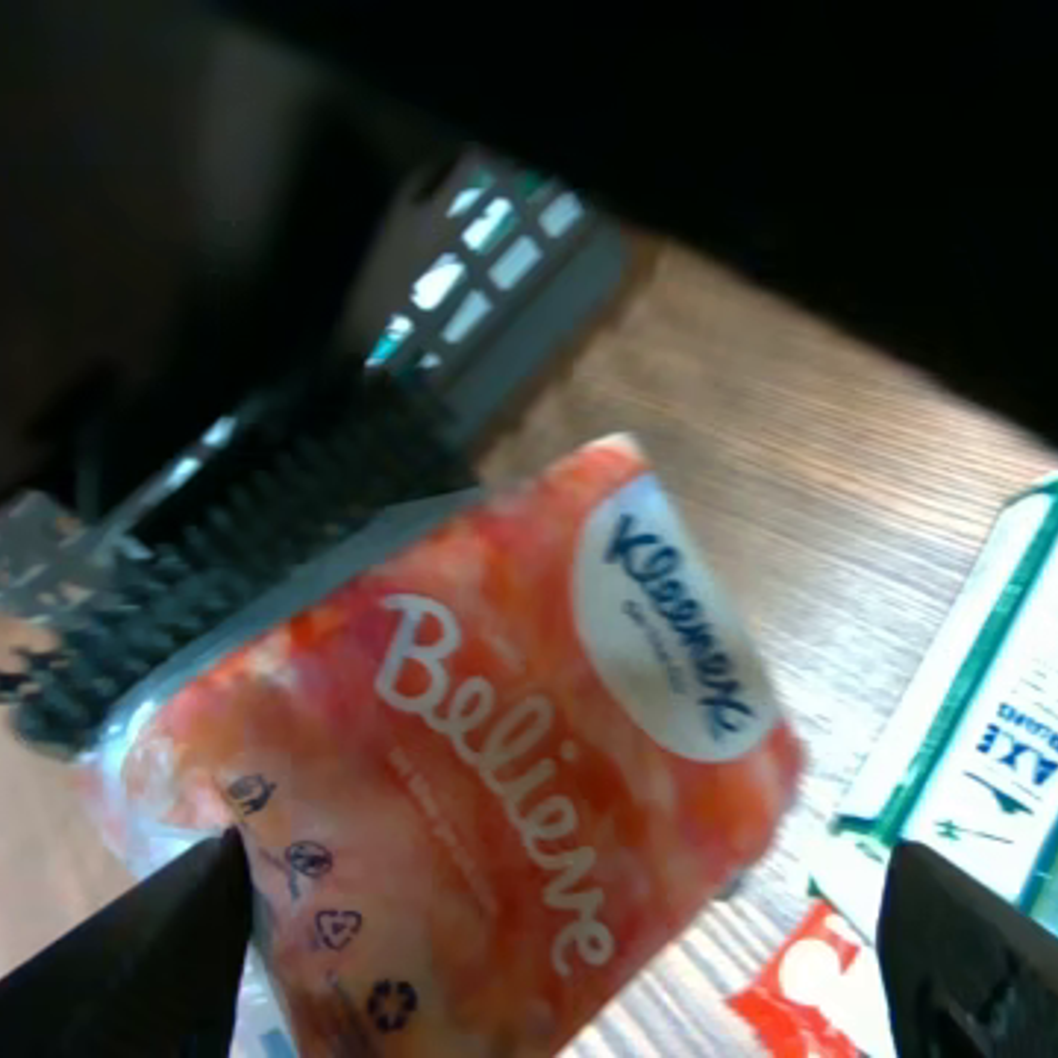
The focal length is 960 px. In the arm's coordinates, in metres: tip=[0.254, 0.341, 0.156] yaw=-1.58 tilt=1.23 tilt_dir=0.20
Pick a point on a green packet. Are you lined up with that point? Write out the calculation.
Green packet: pixel (974, 777)
Where the gripper would land, going straight down: (561, 876)
Offset right in the picture ≈ 0.031 m
Offset up in the picture ≈ 0.051 m
Picture right, in the arm's axes = (cos(yaw), sin(yaw)) = (cos(-1.58), sin(-1.58)) = (-0.009, -1.000)
Picture up, in the arm's axes = (-sin(yaw), cos(yaw)) = (1.000, -0.009)
Move = offset right · picture right + offset up · picture up = 0.031 · (-0.009, -1.000) + 0.051 · (1.000, -0.009) = (0.051, -0.031) m
New position = tip + move = (0.254, 0.341) + (0.051, -0.031) = (0.305, 0.310) m
Length of the move = √(0.051² + (-0.031)²) = 0.060 m
Lined up (within 0.02 m)? 0.060 ≥ 0.02, so no
